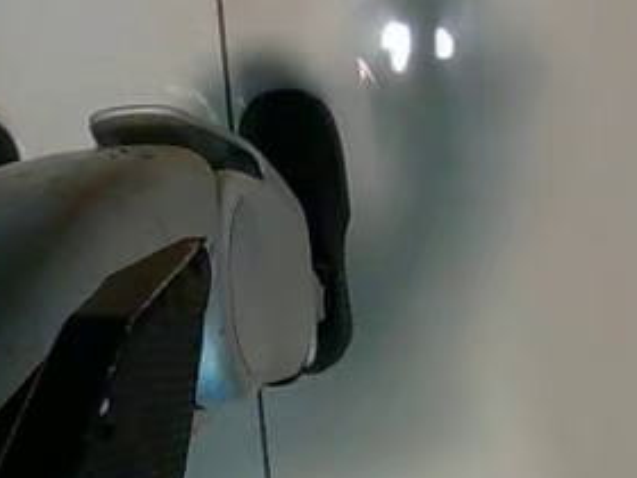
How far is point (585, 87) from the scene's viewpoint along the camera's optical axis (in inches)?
23.90

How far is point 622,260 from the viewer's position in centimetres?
64.1

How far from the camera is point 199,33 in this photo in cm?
61.6

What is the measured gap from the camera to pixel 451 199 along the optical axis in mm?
637

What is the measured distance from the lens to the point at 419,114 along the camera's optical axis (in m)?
0.621

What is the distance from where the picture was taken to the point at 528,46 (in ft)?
1.976

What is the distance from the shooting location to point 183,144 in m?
0.311

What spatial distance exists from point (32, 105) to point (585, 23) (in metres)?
0.382

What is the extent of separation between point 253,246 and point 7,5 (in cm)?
38.0

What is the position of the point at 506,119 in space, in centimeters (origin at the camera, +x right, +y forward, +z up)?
(13.0, 61.8, 8.3)

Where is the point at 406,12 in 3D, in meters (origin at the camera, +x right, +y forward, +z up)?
(0.059, 0.602, 0.153)

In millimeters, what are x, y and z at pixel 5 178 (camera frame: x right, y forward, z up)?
(-71, 215, 14)

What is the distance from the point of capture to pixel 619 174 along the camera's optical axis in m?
0.623

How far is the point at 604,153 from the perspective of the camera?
24.40 inches

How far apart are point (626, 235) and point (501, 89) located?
14.0cm
